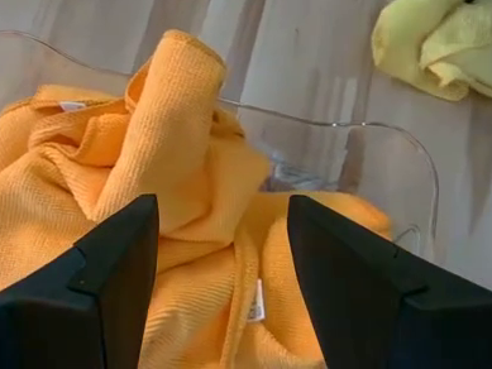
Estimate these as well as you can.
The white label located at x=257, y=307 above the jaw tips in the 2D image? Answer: no
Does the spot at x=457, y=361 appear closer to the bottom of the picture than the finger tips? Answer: yes
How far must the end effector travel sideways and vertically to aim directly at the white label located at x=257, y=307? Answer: 0.026 m right and 0.104 m down
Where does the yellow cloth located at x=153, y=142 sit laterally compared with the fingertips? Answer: 0.029 m left
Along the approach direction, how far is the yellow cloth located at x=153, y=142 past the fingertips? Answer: 0.091 m
